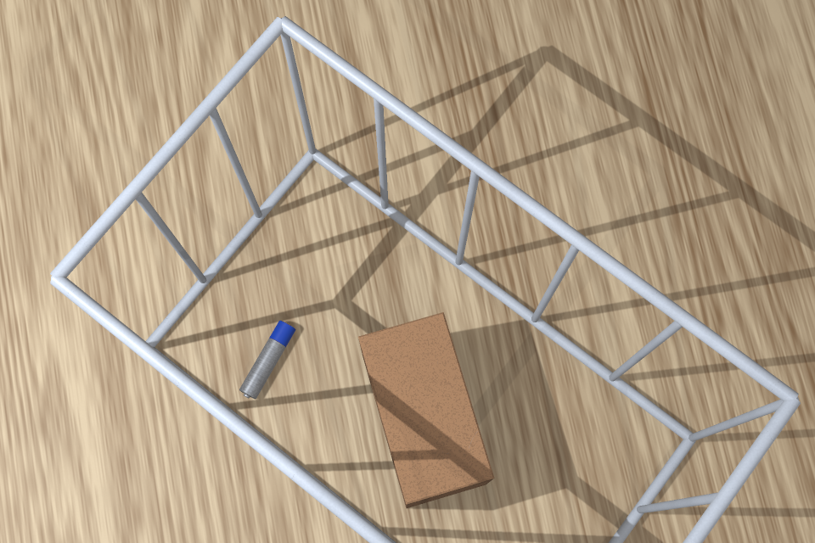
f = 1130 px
Query: how far is it the battery at pixel (267, 360) to the box at pixel (425, 410)
In mm, please.
Result: Approximately 105 millimetres
Query: Tell me how far into the scene the box at pixel (425, 410) sits, measured from the camera. In mm, please.
Result: Approximately 553 millimetres
Query: point (570, 250) or the battery at pixel (267, 360) nearer to camera
Result: Point (570, 250)
Query: What's the range from the camera to point (239, 441) in mm?
Result: Approximately 612 millimetres
Query: Straight-line distance, point (413, 329) to point (570, 250) in mm?
Result: Approximately 115 millimetres
